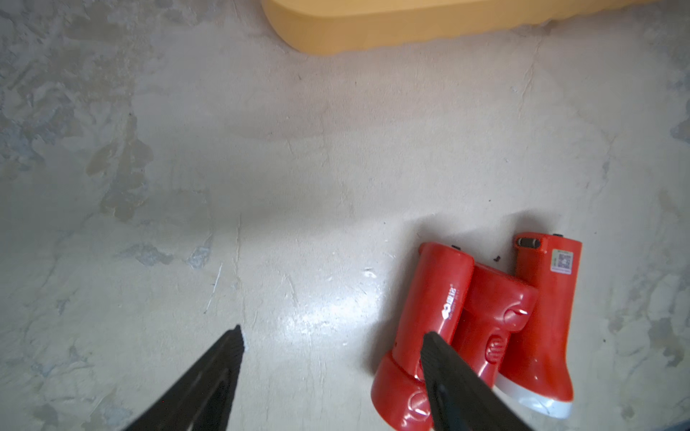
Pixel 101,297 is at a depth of 18 centimetres.
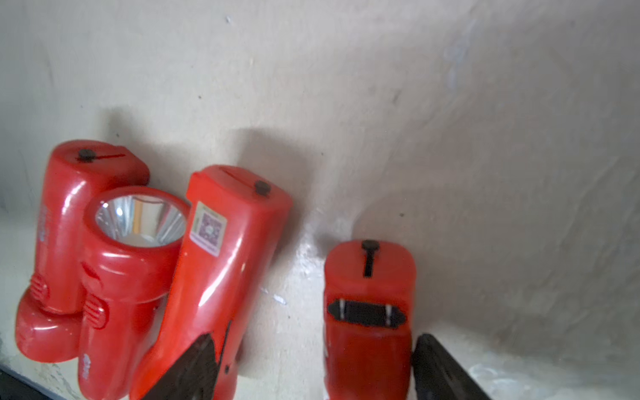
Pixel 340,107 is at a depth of 11 centimetres.
